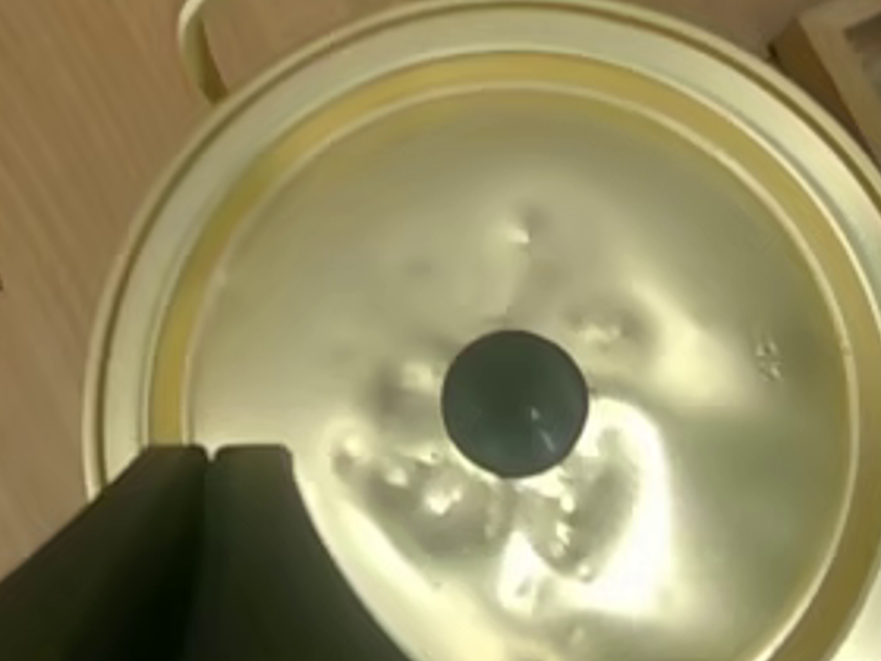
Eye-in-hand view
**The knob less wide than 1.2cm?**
No

